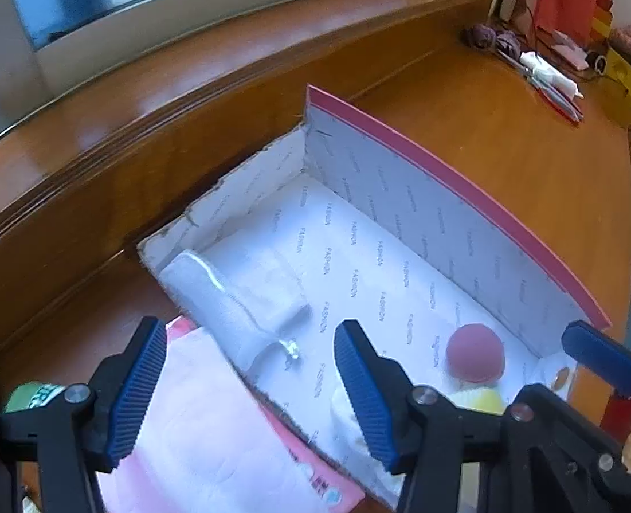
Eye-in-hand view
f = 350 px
Compare the depth of the point at (x=156, y=106) and the point at (x=529, y=116). Which is farther?
Answer:
point at (x=529, y=116)
Compare the depth of the point at (x=138, y=443) and the point at (x=378, y=367). Which is farther?
Answer:
point at (x=138, y=443)
Compare the depth of the point at (x=446, y=221) and the point at (x=431, y=451). Which is farther?
Answer:
point at (x=446, y=221)
Calculate the distance from the point at (x=378, y=367) to the point at (x=529, y=116). Answer in cm. No need to be exact. Number only.
Answer:
52
depth from camera for the point at (x=145, y=87)
Answer in cm. No need to be exact. Number only.
Answer:
21
